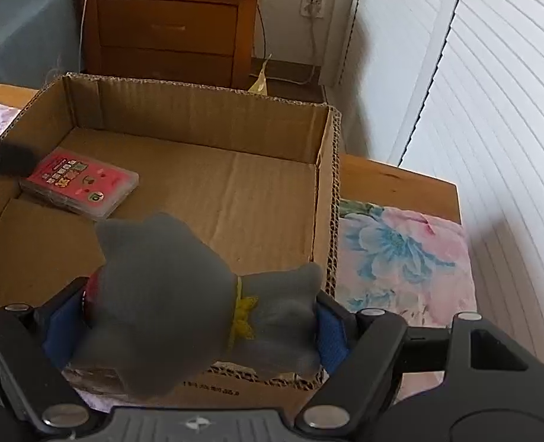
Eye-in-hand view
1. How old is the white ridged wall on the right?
Can't tell from the photo.
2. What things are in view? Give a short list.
Cardboard box, grey soft object, red case, floral cloth, gripper, wooden furniture
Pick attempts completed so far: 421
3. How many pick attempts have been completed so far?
421 pick attempts have been completed so far.
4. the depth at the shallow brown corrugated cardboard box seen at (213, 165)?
Around 38.6 cm
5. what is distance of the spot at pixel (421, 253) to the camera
Around 36.5 cm
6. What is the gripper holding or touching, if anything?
The gripper is holding a grey plush-like object with a yellow band around it.
